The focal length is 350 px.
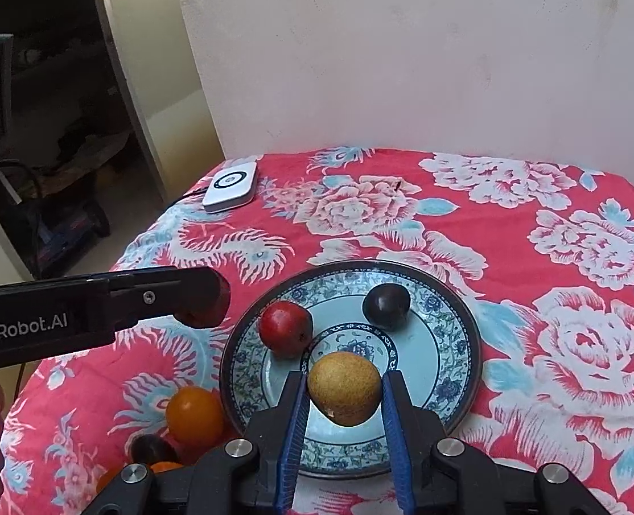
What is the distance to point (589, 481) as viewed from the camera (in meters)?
0.101

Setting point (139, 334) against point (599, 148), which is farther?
point (599, 148)

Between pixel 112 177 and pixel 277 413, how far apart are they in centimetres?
294.8

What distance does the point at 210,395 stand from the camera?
172mm

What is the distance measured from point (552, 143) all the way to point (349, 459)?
389 mm

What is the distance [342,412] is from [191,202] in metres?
0.381

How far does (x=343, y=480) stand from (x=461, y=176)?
12.39 inches

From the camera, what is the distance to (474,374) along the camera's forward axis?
0.154 metres

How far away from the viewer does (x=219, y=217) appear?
37.2 cm

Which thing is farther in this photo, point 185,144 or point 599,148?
point 185,144

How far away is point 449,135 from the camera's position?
0.374 meters

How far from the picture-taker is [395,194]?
0.335m

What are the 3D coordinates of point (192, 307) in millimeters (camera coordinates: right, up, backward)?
(-53, -20, -141)

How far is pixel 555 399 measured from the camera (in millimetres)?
142

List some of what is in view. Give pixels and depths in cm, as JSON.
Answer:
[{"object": "round yellow fruit", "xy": [345, 387], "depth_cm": 10.9}, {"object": "red fruit", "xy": [285, 328], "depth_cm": 19.0}, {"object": "dark plum", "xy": [387, 305], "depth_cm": 19.4}]

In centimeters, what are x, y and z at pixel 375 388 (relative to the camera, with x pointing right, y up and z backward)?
(2.0, -4.4, -11.2)

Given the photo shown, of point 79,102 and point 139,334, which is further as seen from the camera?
point 79,102

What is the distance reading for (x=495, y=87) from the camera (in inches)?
12.46
